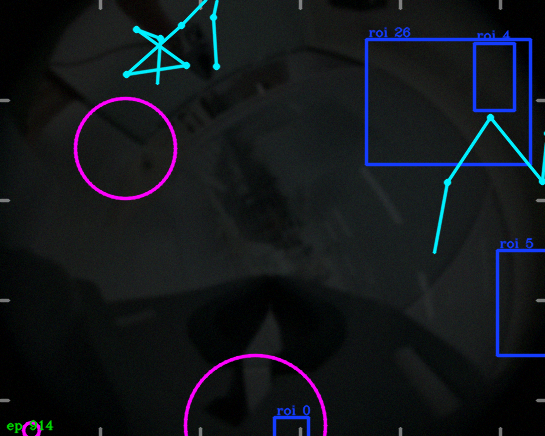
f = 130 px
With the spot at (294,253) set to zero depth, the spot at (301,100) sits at 14.7cm.
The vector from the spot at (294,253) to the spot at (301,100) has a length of 69.9cm.
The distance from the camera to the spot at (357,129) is 40.5cm.
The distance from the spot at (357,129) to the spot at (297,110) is 28.3cm.
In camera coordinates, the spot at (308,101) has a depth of 49.8cm.
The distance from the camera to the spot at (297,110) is 50.0cm.
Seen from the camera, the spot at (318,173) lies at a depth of 40.6cm.
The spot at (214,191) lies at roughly 48.8cm from the camera.
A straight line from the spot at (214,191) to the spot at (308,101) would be 61.5cm long.
